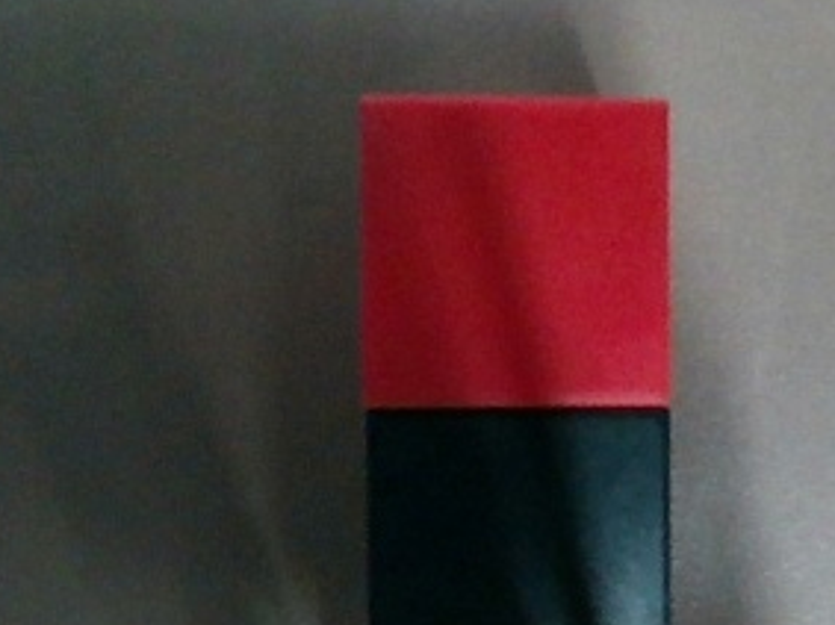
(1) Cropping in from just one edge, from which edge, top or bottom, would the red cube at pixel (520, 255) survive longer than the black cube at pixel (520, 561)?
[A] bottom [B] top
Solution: A
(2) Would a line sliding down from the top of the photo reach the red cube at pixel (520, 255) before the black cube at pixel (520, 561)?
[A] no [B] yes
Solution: B
